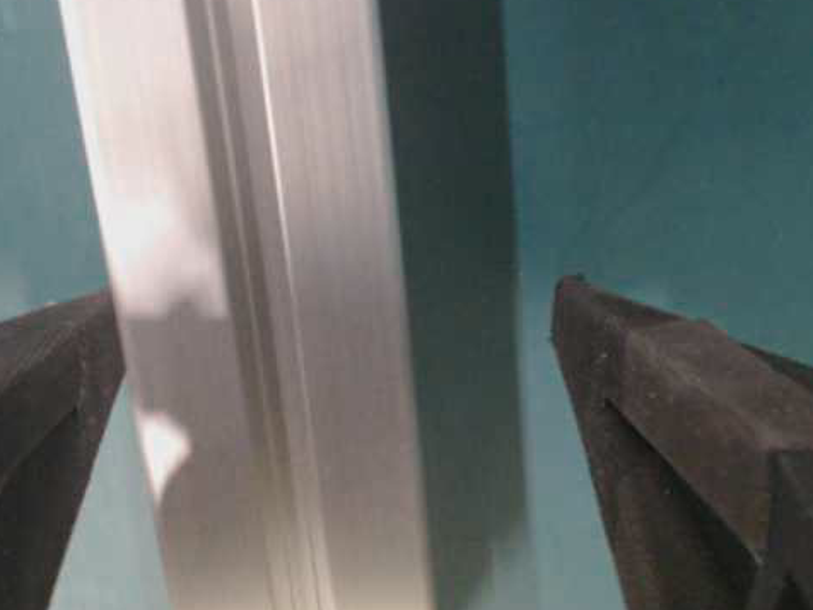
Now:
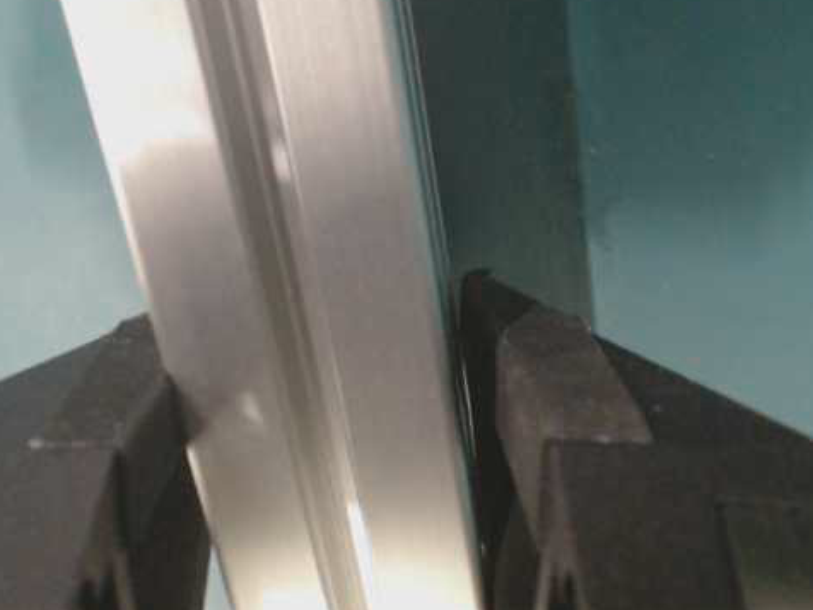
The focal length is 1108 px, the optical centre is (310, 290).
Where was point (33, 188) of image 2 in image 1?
out of view
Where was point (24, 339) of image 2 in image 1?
out of view
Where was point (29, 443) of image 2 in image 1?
on the gripper
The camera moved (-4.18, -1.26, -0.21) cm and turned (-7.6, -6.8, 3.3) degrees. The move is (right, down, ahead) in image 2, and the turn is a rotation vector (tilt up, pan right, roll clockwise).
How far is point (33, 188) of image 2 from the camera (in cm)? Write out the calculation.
Match in image 1: out of view, so can't triangulate
Depth by eye ≈ 17.5 cm
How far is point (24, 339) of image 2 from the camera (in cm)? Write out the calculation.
Match in image 1: out of view, so can't triangulate
Depth by eye ≈ 18.7 cm
